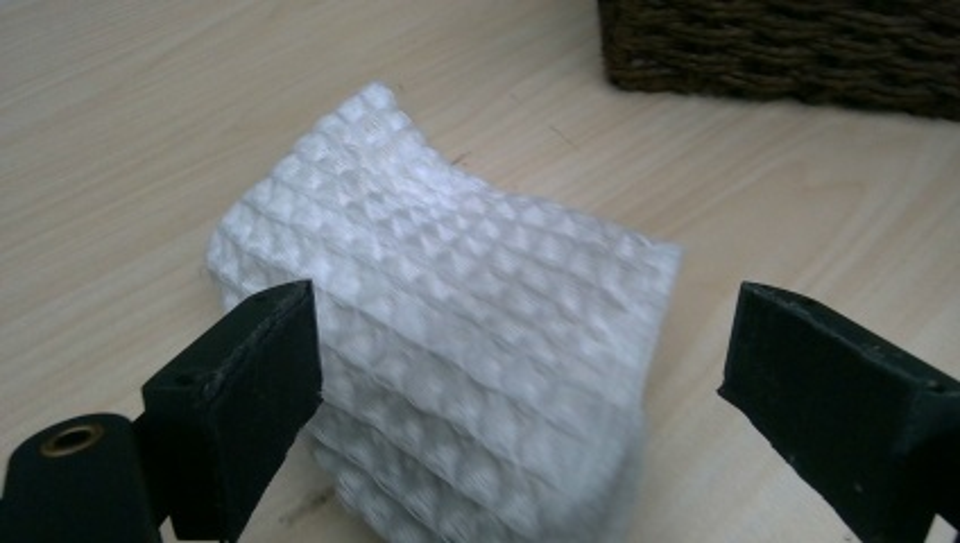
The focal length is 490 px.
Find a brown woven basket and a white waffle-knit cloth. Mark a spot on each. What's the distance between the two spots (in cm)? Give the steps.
Brown woven basket: at (861, 53), depth ≈ 19.3 cm
White waffle-knit cloth: at (492, 295), depth ≈ 13.9 cm
Gap in the image plane ≈ 17.5 cm
Depth gap = 19.3 - 13.9 = 5.4 cm
Distance = sqrt(gap in the image plane^2 + depth gap^2) = sqrt(17.5^2 + 5.4^2) = 18.3 cm
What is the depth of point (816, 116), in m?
0.21
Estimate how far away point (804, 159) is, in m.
0.20
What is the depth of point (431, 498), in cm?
11.7
